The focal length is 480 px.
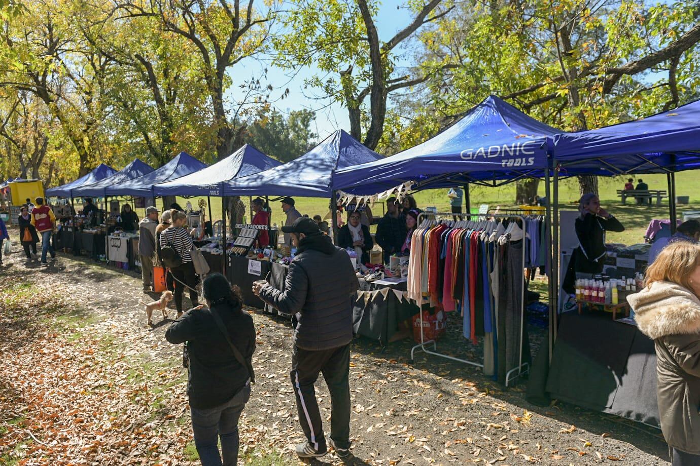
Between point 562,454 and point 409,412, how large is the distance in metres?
1.41

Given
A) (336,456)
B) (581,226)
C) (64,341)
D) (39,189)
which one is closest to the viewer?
(336,456)

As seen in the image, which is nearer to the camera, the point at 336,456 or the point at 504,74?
the point at 336,456

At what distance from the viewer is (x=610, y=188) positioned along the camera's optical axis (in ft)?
126

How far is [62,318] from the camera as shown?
8.66 m

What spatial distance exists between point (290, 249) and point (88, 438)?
4.30 meters

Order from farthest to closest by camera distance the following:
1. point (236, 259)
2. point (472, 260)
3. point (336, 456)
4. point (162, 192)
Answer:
point (162, 192)
point (236, 259)
point (472, 260)
point (336, 456)

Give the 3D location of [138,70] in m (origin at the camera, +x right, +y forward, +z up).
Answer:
(-8.20, 18.75, 6.31)

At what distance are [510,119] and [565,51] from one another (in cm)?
583

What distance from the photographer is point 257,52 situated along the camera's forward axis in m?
17.0

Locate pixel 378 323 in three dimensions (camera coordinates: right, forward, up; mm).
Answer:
(359, 6160, -1155)

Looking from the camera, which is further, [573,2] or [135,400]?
[573,2]

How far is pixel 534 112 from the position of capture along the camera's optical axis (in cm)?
1317

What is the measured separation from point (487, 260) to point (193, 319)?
3159 millimetres

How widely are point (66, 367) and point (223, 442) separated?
4133 millimetres

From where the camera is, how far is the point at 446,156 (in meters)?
5.38

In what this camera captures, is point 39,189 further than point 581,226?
Yes

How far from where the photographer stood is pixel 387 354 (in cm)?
627

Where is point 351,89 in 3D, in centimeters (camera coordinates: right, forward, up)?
(5, 1254, 372)

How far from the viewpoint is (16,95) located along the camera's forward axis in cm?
2600

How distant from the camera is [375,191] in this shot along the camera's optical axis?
915cm

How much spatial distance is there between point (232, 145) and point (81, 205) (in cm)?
3160

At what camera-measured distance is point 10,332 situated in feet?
26.2
